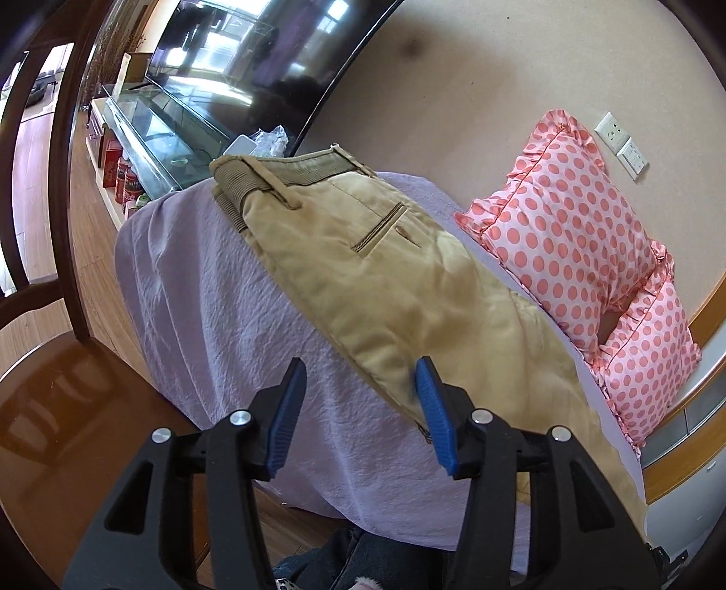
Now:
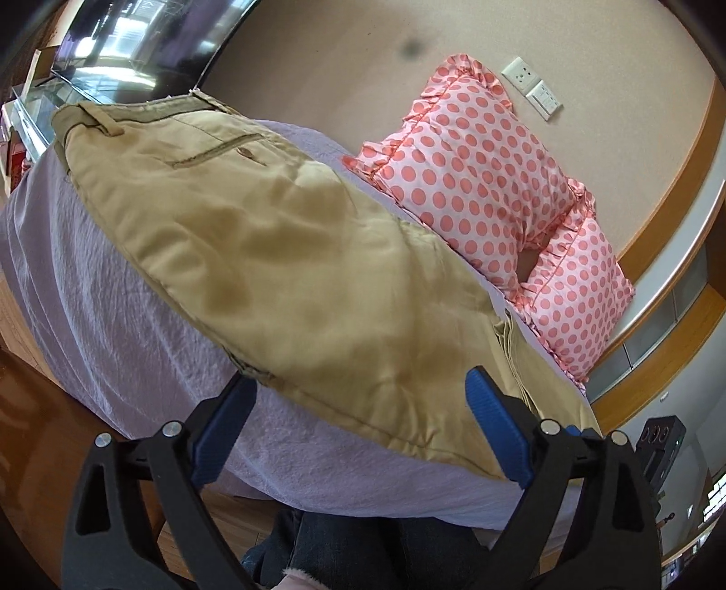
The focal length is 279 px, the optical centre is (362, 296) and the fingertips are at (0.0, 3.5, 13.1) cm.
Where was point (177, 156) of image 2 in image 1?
[352, 237]
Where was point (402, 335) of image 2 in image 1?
[520, 411]
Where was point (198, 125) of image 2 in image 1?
[355, 195]
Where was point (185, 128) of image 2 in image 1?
[344, 197]
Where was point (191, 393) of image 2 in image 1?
[335, 432]
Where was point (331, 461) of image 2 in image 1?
[435, 496]
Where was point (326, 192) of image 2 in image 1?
[464, 274]
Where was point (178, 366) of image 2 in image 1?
[335, 412]
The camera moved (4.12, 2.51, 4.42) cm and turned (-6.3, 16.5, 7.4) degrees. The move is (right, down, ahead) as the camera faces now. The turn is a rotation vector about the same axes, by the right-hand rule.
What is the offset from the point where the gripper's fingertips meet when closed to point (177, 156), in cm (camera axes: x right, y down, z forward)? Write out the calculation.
In image 1: (352, 237)
Lens distortion: too large to triangulate
Estimated depth ~ 11.1 cm
Right of the camera ~ -9.9 cm
Down from the camera ~ -7.5 cm
From the fingertips = (right, down, depth) - fingertips = (-9.9, -7.5, 11.1) - (0.0, 3.5, 13.1) = (-9.9, -11.0, -2.0) cm
Between the fingers? no
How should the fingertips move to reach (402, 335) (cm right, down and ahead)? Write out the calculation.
In image 1: (520, 411)
Lens distortion: too large to triangulate
Estimated depth ~ 12.9 cm
Right of the camera = (x - centre x) * depth / focal length = (402 - 362) * 12.9 / 279 = 1.8 cm
Down from the camera = (y - centre y) * depth / focal length = (335 - 296) * 12.9 / 279 = 1.8 cm
From the fingertips = (right, down, depth) - fingertips = (1.8, 1.8, 12.9) - (0.0, 3.5, 13.1) = (1.8, -1.7, -0.2) cm
Between the fingers? maybe
